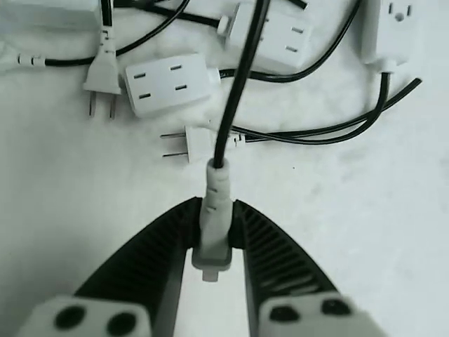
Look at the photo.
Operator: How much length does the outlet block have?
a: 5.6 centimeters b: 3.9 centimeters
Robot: a
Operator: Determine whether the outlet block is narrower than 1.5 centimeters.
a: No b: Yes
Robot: a
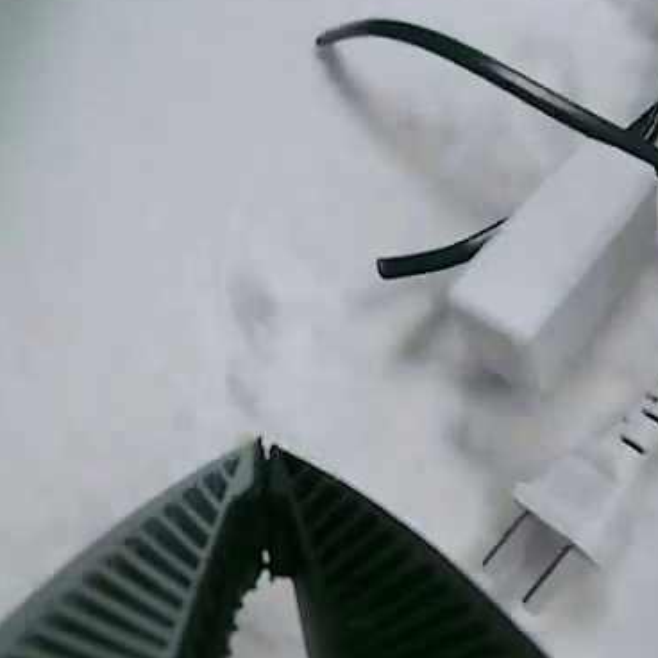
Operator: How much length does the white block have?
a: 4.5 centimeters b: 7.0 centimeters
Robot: a
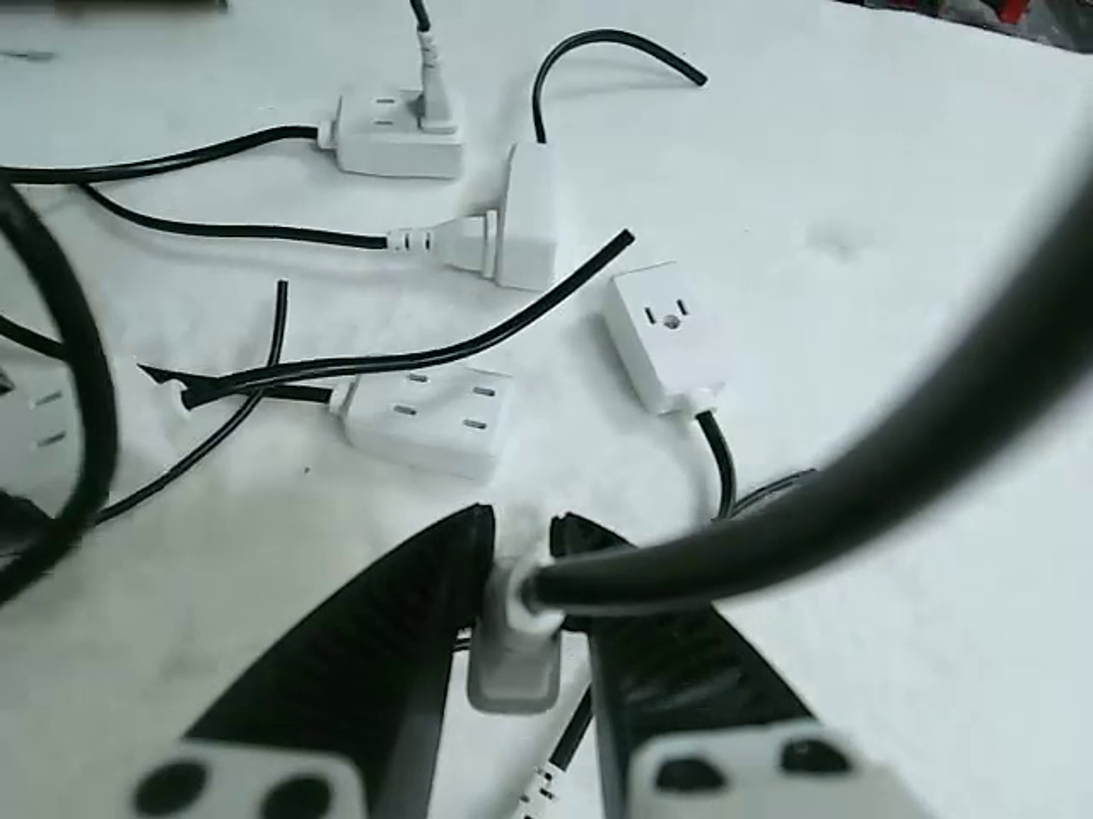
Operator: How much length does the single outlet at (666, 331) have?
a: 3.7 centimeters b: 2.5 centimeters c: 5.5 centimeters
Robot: c
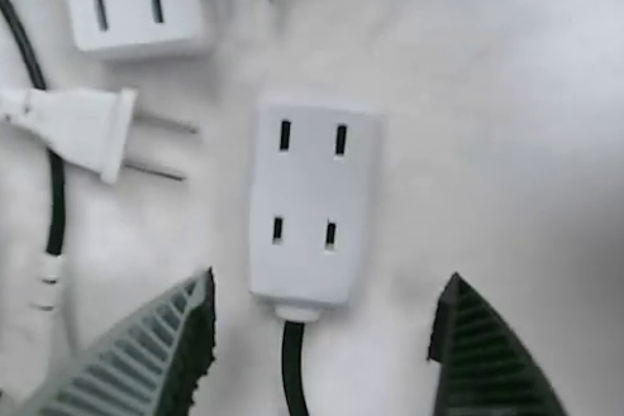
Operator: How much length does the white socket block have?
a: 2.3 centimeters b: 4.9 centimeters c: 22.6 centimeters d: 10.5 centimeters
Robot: b
